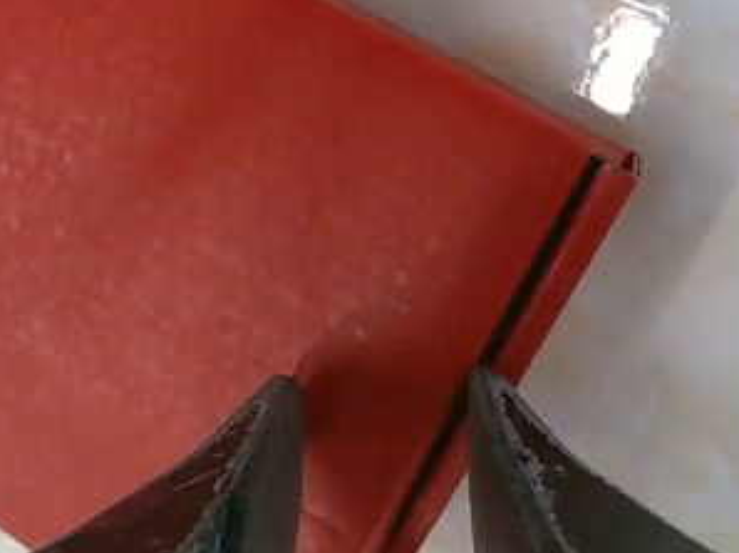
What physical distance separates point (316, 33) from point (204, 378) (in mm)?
58

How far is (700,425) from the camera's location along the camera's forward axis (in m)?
0.165

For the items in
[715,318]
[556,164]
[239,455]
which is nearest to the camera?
[239,455]

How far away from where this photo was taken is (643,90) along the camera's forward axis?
0.157 m

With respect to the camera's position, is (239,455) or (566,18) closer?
(239,455)

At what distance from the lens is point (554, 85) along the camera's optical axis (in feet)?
0.532

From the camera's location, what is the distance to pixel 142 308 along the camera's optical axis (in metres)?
0.161

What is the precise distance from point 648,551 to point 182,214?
9.8 centimetres

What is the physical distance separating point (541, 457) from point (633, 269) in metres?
0.065

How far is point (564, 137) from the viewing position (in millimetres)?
139

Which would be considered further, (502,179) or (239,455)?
(502,179)

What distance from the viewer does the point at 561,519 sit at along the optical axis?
0.090m

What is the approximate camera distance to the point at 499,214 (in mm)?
142

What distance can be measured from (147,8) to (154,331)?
0.052 meters

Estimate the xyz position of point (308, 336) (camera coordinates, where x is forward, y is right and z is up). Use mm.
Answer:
(153, -9, -9)

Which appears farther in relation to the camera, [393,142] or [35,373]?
[35,373]

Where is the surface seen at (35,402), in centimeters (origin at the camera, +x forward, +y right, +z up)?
(16.9, -5.7, -2.2)

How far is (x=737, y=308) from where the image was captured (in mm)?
159

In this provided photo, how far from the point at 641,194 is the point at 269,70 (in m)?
0.064

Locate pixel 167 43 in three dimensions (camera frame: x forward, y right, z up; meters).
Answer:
(0.155, -0.032, 0.037)

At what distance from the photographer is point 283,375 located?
143 millimetres

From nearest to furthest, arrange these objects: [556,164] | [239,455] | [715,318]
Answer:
[239,455] → [556,164] → [715,318]
